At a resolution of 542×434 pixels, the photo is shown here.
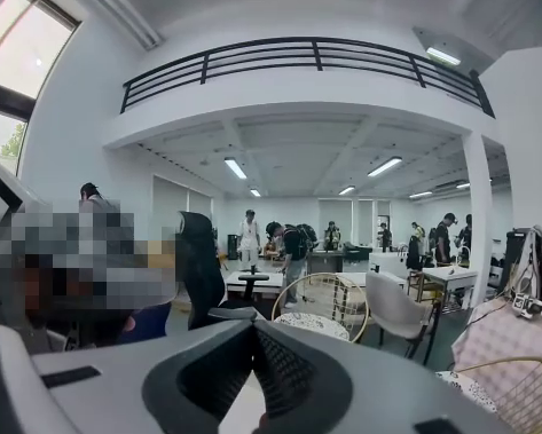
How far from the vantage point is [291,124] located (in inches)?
100.99

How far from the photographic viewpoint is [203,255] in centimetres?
109.5

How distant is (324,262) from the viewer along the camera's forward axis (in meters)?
4.02

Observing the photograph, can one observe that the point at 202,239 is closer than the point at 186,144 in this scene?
Yes

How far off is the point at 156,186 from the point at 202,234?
309.0cm

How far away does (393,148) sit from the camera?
3.02m

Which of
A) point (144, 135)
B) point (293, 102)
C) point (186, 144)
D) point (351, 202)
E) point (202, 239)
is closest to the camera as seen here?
point (202, 239)

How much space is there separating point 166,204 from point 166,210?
13.9 centimetres

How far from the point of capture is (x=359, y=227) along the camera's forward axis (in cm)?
531.5

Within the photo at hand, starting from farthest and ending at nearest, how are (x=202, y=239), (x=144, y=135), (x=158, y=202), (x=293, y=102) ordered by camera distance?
1. (x=158, y=202)
2. (x=144, y=135)
3. (x=293, y=102)
4. (x=202, y=239)

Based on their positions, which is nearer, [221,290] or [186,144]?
[221,290]

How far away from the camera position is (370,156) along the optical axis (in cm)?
351.6

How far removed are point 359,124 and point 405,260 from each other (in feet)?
12.41

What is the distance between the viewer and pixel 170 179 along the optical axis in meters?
3.78

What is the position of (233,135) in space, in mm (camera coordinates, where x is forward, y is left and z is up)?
(2540, 564, 1265)

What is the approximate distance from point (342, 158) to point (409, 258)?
2.99 m

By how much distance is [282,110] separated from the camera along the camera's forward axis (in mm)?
1848

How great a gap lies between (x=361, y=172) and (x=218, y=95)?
4211mm

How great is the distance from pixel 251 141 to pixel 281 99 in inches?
56.86

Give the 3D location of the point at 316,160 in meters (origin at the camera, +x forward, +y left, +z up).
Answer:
(4.051, -1.094, 1.346)

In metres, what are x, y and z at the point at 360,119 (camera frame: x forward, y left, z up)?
(2.316, -1.332, 1.465)

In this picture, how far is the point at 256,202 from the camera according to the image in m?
5.66
